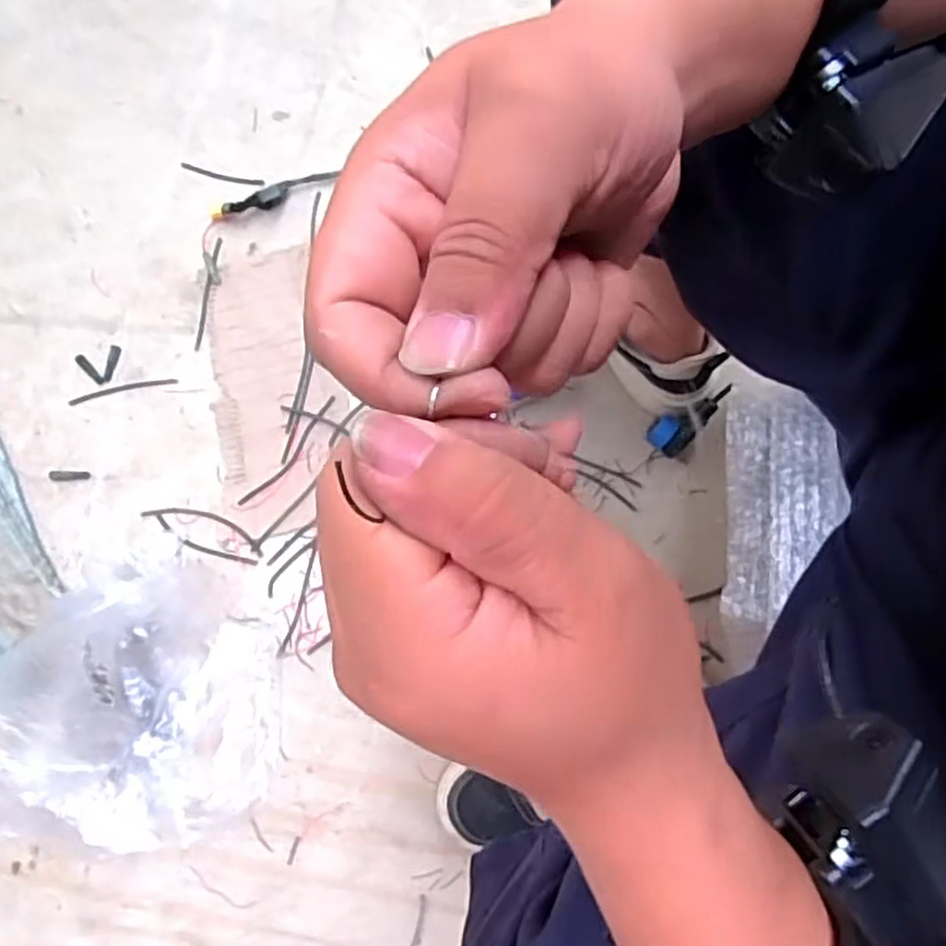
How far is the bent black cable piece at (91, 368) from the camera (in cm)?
77.5
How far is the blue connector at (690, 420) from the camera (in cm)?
72.4
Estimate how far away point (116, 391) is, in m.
0.77
